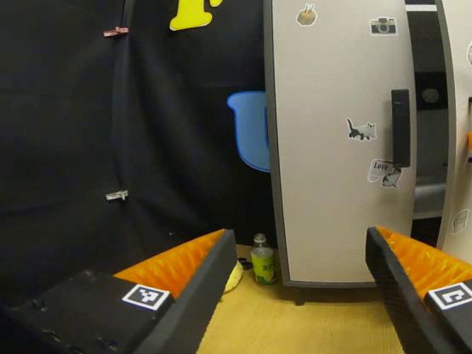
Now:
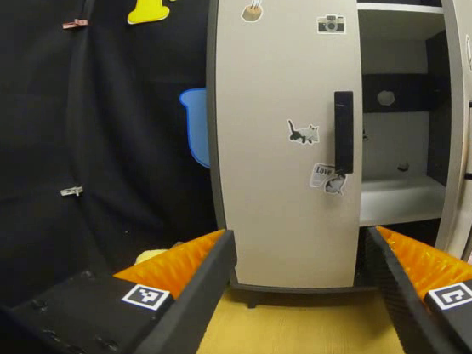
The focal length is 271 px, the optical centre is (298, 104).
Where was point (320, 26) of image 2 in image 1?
[372, 28]
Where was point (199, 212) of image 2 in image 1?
[247, 211]
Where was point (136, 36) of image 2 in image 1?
[179, 42]
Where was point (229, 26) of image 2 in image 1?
[284, 30]
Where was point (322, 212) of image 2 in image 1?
[378, 206]
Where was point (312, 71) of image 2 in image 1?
[367, 71]
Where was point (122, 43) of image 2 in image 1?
[165, 50]
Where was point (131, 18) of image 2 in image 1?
[173, 24]
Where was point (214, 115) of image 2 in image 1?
[274, 115]
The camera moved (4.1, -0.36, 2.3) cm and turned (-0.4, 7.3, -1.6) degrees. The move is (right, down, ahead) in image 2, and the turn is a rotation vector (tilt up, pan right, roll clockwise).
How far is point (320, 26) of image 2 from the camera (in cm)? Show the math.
Match in image 1: (372, 28)
Lens distortion: too large to triangulate
Estimated depth ≈ 45.3 cm
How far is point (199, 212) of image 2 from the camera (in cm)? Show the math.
Match in image 1: (247, 211)
Lens distortion: too large to triangulate
Estimated depth ≈ 87.7 cm
